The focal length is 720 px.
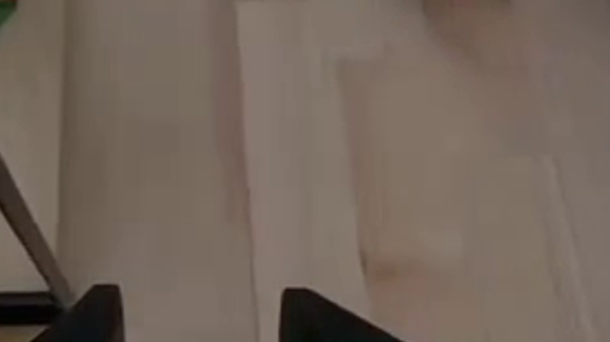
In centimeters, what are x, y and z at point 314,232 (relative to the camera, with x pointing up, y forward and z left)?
(-2.7, 32.3, -0.3)

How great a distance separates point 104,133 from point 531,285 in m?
0.199

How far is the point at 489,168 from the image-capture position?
35.3 centimetres

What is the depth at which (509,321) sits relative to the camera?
32.4cm

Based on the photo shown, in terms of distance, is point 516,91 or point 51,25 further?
point 516,91

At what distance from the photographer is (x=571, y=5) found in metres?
0.402

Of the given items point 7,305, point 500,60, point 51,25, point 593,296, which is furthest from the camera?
point 500,60

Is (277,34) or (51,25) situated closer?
(51,25)

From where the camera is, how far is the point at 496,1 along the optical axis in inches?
15.52

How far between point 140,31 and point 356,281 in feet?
0.519

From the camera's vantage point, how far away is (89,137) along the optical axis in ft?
1.049

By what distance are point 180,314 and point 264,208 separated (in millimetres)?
61

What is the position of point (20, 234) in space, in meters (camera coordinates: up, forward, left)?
(-0.017, 0.178, 0.074)

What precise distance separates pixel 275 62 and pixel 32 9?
0.119 meters

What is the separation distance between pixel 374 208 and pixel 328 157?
31 millimetres

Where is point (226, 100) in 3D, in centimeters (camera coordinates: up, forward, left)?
(3.3, 34.2, 3.8)

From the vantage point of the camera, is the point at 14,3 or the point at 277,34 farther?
the point at 277,34

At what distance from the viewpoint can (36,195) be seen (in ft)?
0.863

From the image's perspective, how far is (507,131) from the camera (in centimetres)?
36.3

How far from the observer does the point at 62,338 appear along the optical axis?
0.080 meters

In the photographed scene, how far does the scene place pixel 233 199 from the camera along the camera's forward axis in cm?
32.1

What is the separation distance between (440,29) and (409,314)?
14.8 cm

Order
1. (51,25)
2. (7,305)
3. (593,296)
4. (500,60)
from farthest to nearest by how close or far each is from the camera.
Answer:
(500,60) > (593,296) > (51,25) > (7,305)
